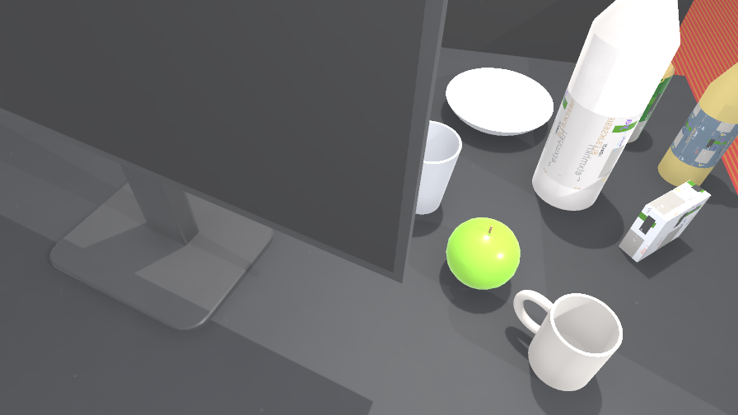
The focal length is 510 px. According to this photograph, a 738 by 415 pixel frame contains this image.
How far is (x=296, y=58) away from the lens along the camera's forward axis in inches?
12.21

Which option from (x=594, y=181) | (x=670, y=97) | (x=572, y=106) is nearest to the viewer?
(x=572, y=106)

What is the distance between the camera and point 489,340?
1.781ft

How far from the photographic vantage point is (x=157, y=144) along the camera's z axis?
1.486 feet

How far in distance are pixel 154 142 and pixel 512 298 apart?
1.352 ft

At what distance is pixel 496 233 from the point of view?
545 mm

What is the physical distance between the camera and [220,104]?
37.4cm

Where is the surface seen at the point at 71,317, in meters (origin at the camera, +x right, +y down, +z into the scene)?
(-0.321, 0.119, 0.545)

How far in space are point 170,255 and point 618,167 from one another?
2.033ft

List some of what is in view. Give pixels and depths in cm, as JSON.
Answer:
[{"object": "monitor", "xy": [228, 133], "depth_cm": 39.4}, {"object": "mug", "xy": [576, 328], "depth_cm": 53.0}, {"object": "bowl", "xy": [499, 101], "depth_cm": 82.1}, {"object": "box", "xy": [663, 220], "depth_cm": 56.3}]

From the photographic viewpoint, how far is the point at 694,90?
2396 mm

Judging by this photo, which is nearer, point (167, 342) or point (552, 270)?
point (167, 342)

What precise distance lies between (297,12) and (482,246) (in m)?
0.33

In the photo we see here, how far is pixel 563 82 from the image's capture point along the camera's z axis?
2.855 feet

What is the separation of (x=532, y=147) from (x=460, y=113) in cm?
12.1

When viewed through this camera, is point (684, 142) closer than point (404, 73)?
No

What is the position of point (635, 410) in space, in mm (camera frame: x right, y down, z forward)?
(263, 200, 498)

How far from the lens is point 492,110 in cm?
80.5
